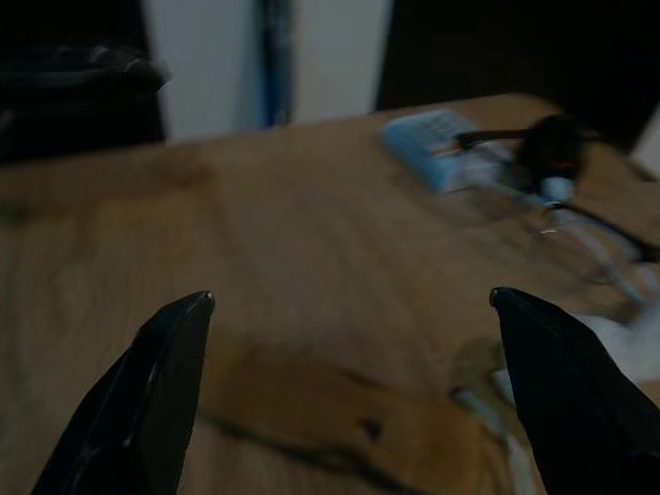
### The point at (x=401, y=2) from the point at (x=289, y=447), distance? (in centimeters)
Looks like 68.8 cm.

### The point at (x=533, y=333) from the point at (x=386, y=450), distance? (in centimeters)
Looks like 12.4 cm.

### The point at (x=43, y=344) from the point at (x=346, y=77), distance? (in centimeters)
Looks like 63.4 cm.

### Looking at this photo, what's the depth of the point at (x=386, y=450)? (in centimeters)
It's roughly 19.8 cm from the lens.

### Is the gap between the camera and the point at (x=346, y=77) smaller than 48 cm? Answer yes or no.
no

